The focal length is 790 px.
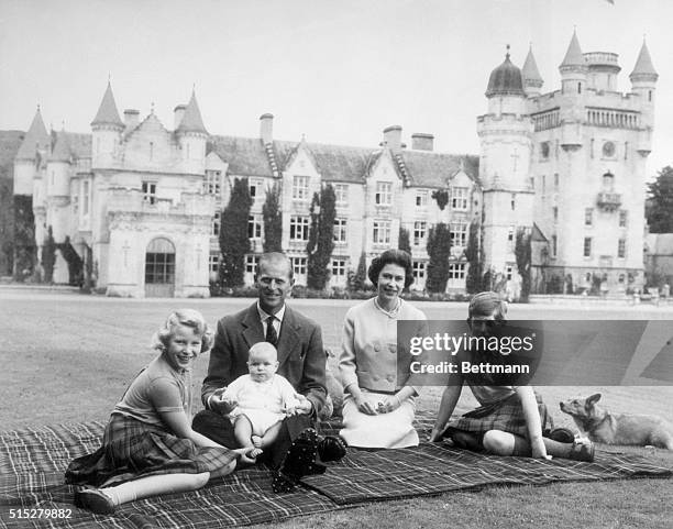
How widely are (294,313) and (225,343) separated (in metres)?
0.46

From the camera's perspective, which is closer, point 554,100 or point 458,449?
point 458,449

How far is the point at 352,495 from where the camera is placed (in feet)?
12.8

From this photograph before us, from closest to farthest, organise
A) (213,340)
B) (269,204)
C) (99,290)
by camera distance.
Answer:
(213,340) < (99,290) < (269,204)

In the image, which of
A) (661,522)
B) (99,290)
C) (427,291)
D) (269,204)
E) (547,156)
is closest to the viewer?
(661,522)

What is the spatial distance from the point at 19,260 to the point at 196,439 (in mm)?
4461

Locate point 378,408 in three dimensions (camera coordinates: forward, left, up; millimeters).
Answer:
(4949, -266, -905)

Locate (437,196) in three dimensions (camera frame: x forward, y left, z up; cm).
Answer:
(1343, -172, 116)

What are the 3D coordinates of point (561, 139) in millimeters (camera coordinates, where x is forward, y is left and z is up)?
(15125, -4318, 2407)

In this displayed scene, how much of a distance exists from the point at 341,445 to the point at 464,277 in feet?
28.1

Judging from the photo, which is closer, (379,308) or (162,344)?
(162,344)

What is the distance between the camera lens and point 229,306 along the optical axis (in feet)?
27.7

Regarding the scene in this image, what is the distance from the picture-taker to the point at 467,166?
11859 mm

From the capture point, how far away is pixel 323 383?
4.92 m

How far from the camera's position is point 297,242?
41.2 feet

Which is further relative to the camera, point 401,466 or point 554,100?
point 554,100

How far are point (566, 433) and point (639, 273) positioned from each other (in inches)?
308

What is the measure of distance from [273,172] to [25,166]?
6043mm

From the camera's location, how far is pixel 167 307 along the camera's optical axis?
8609 millimetres

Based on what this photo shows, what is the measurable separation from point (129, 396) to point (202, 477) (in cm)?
57

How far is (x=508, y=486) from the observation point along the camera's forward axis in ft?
14.0

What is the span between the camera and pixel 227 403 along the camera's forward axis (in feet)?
14.7

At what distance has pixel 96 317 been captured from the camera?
7.88 m
